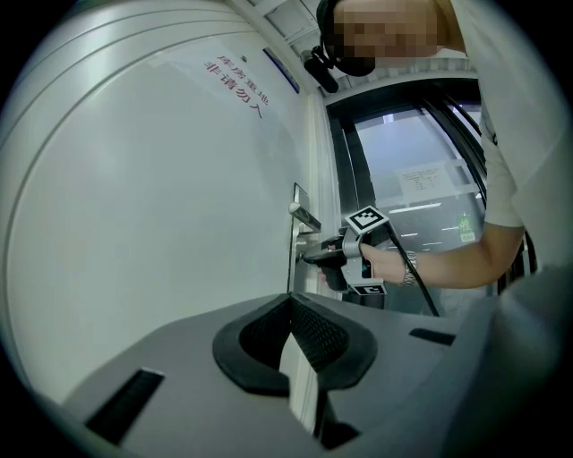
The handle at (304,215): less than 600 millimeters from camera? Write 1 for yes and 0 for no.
1
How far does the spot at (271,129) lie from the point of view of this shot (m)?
The camera is 0.307 meters from the spot at (271,129).
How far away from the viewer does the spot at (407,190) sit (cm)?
Maybe 59.2 centimeters.
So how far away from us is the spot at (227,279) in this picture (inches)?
Its depth is about 7.0 inches.
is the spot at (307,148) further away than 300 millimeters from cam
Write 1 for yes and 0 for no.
1
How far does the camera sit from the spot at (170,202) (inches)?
About 5.0 inches.
